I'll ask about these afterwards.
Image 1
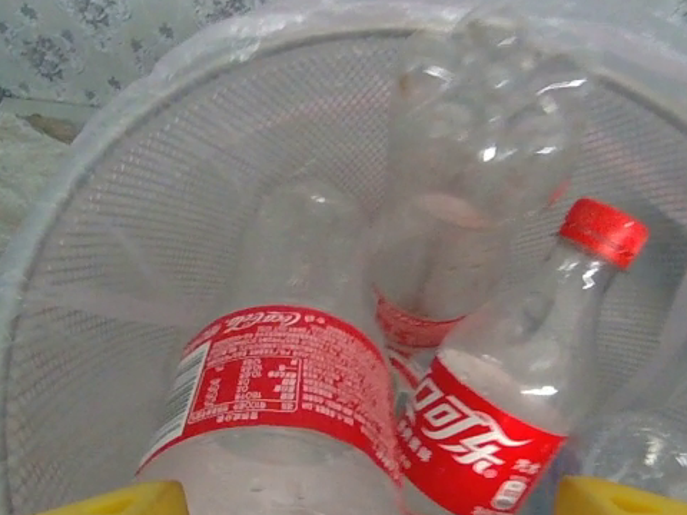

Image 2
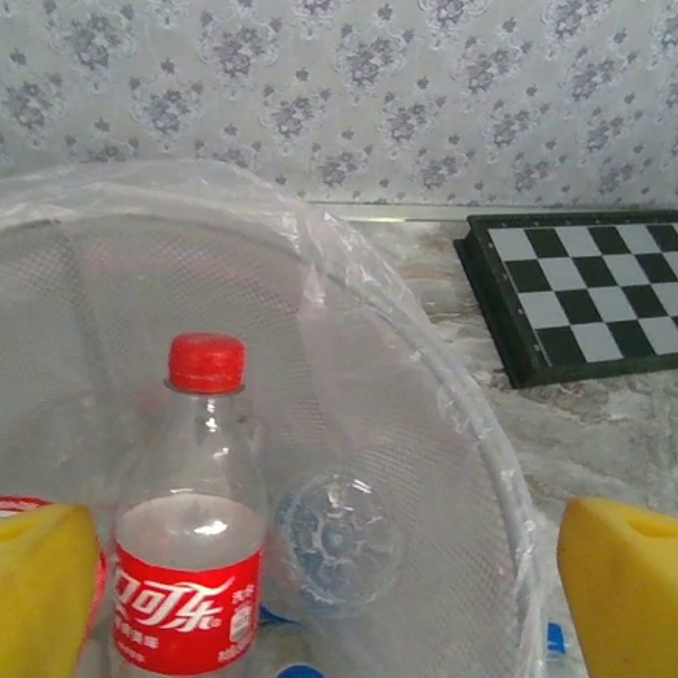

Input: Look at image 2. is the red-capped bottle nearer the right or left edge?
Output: left
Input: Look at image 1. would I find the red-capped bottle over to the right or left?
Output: right
